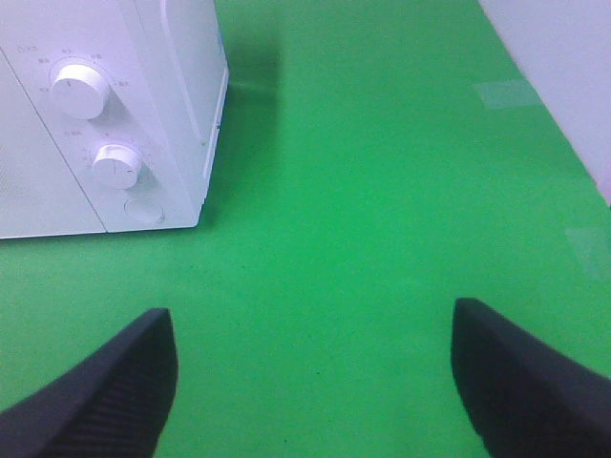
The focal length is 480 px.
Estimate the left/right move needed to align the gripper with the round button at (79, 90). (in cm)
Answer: Probably 15.6 cm to the left.
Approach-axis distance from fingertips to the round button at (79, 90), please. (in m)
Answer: Still 0.255 m.
